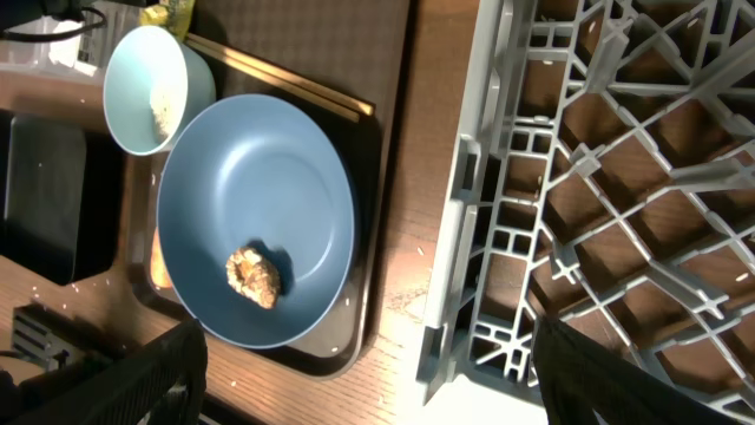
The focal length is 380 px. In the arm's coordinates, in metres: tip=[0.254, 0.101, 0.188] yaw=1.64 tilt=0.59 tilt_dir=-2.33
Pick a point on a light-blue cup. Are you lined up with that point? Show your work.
Light-blue cup: at (153, 60)
Going straight down, the gripper lands at: (469, 273)
Gap right in the image ≈ -0.325 m
Gap up in the image ≈ 0.183 m
Image right, in the arm's axes = (cos(yaw), sin(yaw)) = (cos(1.64), sin(1.64)) = (-0.069, 0.998)
Image up, in the arm's axes = (-sin(yaw), cos(yaw)) = (-0.998, -0.069)
Move = gap right × image right + gap up × image up = -0.325 × (-0.069, 0.998) + 0.183 × (-0.998, -0.069) = (-0.160, -0.337) m
Target = tip + move = (0.254, 0.101) + (-0.160, -0.337) = (0.094, -0.236) m
Distance to move = √((-0.160)² + (-0.337)²) = 0.373 m
Lined up (within 0.02 m)? 0.373 ≥ 0.02, so no
